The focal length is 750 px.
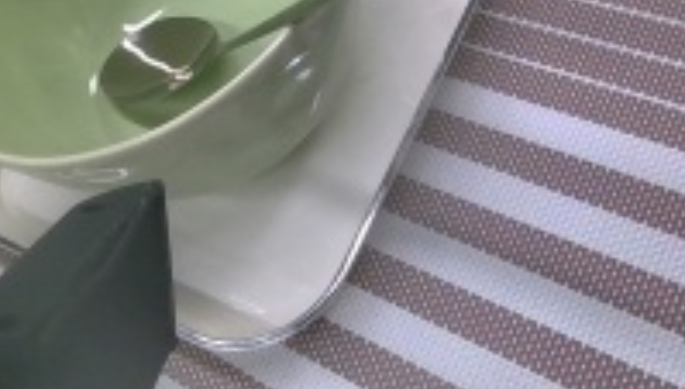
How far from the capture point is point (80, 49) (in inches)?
9.41

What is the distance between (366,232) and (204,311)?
0.051 meters

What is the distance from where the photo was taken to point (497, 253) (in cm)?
19.3

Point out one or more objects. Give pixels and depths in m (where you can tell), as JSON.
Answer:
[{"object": "spoon", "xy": [277, 15]}, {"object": "white square tray", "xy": [328, 194], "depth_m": 0.212}]

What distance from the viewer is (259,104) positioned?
16.9 centimetres

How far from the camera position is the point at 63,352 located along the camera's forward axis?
0.231 ft

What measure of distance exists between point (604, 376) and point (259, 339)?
82 millimetres

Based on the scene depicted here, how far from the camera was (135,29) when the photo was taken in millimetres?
245

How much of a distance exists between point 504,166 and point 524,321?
0.043 metres

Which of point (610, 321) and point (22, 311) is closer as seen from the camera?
point (22, 311)

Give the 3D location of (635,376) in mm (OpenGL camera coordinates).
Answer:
(67, -42, -171)

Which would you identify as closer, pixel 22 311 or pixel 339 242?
pixel 22 311

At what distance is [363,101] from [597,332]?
0.093 m

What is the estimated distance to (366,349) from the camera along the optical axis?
0.194m

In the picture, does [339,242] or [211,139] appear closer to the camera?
[211,139]

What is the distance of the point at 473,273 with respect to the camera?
193 millimetres

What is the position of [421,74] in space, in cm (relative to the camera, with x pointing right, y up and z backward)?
(2.4, 3.6, -22.0)

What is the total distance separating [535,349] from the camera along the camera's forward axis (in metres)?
0.180
